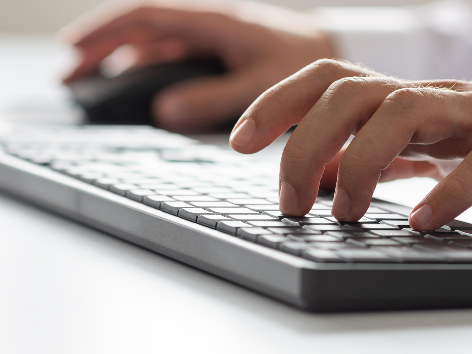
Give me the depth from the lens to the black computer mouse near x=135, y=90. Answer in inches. I'd estimate 22.7in.
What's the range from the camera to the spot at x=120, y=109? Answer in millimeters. 580mm or so.
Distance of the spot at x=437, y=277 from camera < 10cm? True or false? false
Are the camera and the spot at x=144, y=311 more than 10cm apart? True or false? true
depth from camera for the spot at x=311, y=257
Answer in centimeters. 23.5cm or so.
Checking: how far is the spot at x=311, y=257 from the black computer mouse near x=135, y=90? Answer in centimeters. roughly 35.9cm
